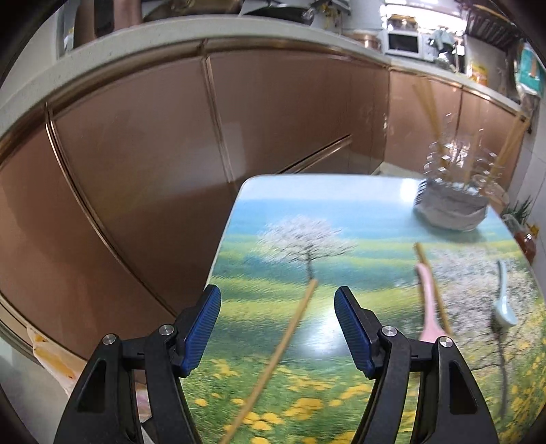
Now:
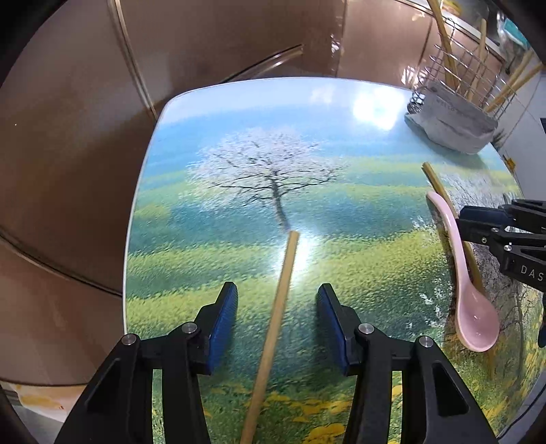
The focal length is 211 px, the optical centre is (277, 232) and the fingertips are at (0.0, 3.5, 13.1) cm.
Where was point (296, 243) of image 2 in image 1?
[315, 286]
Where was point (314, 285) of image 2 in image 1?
[321, 309]
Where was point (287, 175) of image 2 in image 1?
[317, 248]
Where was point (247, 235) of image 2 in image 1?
[288, 278]
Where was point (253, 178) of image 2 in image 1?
[296, 248]
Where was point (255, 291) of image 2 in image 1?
[287, 307]
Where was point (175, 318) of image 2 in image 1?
[234, 314]
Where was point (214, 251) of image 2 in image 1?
[268, 283]
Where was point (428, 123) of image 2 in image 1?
[426, 211]
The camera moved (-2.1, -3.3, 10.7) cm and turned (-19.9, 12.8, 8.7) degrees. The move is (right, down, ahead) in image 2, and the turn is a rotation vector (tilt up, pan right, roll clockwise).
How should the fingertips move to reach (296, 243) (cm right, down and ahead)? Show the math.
Match in image 1: (315, 286)
Lens distortion: small
Corrected for the turn = (315, 286) rotated by (19.9, -12.8, -8.7) degrees = (269, 209)
Disparity in y = 209 - 243 = -34 px
Pixels from centre = 209 - 232 = -23 px
Depth = (focal length × move down - pixels from centre × move ahead) / disparity = (211 × (-3.3) - (-23) × 10.7) / (-34) = (-696.3 - (-246.1)) / (-34) = -450.2 / (-34) = 13.2 cm
Right of the camera = (x - centre x) × depth / focal length = (296 - 277) × 13.2 / 211 = 1.2 cm
Down from the camera = (y - centre y) × depth / focal length = (243 - 232) × 13.2 / 211 = 0.7 cm
Offset = (right, down, depth) - fingertips = (1.2, 0.7, 13.2) - (0.0, 3.5, 13.1) = (1.2, -2.8, 0.1) cm
Between the fingers? no
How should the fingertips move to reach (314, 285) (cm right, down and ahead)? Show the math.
Match in image 1: (321, 309)
Lens distortion: too large to triangulate
Estimated depth ≈ 13.0 cm
Right of the camera = (x - centre x) × depth / focal length = (314 - 277) × 13.0 / 211 = 2.3 cm
Down from the camera = (y - centre y) × depth / focal length = (285 - 232) × 13.0 / 211 = 3.3 cm
Offset = (right, down, depth) - fingertips = (2.3, 3.3, 13.0) - (0.0, 3.5, 13.1) = (2.3, -0.2, -0.1) cm
Between the fingers? maybe
